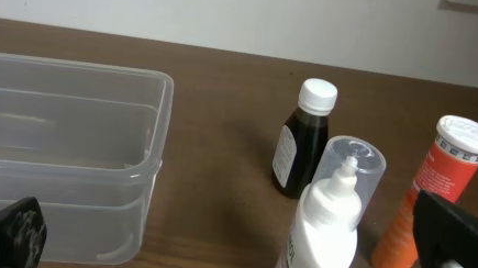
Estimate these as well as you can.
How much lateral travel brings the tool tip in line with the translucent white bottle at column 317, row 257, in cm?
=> right 5.0
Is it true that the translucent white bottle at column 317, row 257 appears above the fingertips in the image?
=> no
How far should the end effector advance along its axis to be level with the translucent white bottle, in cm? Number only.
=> 5.2
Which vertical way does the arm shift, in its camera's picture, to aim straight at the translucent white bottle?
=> down
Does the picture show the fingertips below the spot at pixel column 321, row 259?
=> no
